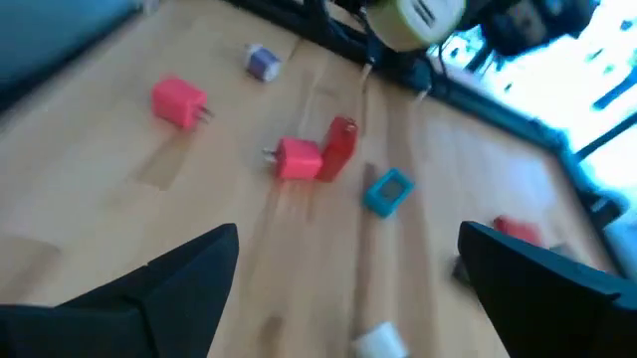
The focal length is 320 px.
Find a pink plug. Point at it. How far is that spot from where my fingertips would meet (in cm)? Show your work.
Where the fingertips would meet: pixel (356, 233), depth: about 10.9 cm
Pink plug: pixel (180, 99), depth: about 29.7 cm
Ahead = object depth - fingertip depth = 29.7 - 10.9 = 18.8 cm
Right of the fingertips: about -14.5 cm
Down from the fingertips: about -9.1 cm
Straight-line distance = sqrt(ahead^2 + right^2 + down^2) = sqrt(18.8^2 + (-14.5)^2 + (-9.1)^2) = 25.4 cm
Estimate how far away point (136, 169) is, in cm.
27.6
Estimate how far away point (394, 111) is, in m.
0.498
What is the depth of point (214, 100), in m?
0.361
